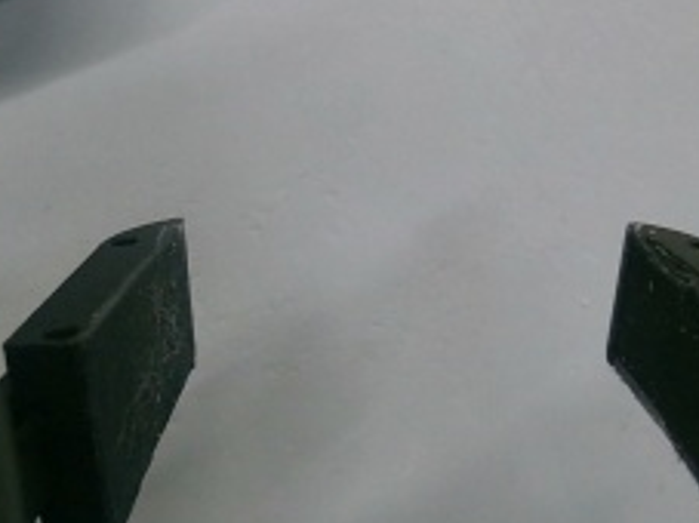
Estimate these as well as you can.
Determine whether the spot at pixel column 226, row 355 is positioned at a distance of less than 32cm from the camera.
Yes
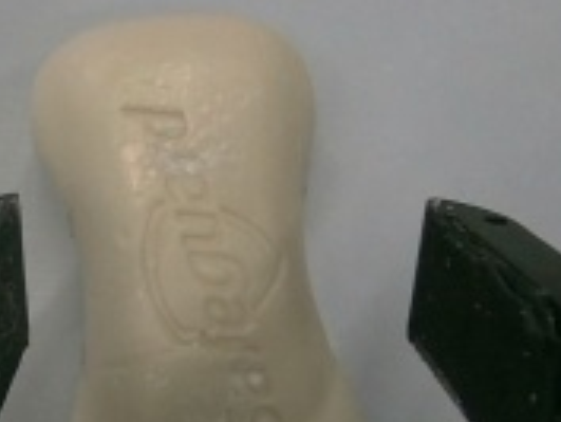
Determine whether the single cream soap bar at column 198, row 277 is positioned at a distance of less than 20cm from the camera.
Yes
